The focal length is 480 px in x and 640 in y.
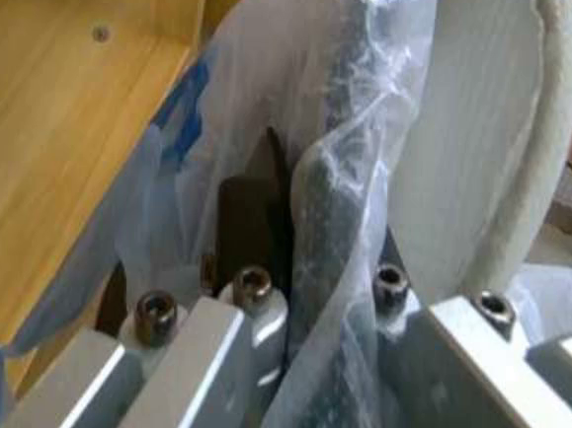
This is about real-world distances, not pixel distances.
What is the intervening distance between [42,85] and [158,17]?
0.108 metres

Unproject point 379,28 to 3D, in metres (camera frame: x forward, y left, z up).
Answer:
(0.116, -0.022, 0.034)

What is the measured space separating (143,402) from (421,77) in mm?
87

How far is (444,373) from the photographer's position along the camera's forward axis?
0.087 metres

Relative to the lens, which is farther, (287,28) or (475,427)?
(287,28)

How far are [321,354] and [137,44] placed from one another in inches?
14.15

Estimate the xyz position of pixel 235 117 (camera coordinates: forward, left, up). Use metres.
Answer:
(0.152, 0.016, 0.023)

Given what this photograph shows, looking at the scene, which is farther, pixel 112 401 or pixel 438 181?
pixel 438 181

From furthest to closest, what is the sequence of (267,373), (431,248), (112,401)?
1. (431,248)
2. (267,373)
3. (112,401)

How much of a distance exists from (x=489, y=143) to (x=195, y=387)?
103 millimetres

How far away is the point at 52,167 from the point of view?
33.9cm

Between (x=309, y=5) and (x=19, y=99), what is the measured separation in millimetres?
304

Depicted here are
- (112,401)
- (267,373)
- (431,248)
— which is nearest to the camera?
(112,401)

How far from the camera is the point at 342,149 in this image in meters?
0.109

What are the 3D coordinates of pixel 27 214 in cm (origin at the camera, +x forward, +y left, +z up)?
(32.0, 18.0, -0.1)

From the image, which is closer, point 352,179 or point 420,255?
point 352,179

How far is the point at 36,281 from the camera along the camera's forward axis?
12.11 inches

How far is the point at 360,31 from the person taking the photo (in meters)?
0.115

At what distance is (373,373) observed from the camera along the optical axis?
0.098m

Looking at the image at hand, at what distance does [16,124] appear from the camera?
1.118 feet

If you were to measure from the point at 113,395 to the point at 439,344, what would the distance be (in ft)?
0.186

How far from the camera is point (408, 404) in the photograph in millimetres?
99

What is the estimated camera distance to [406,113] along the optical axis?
4.59 inches
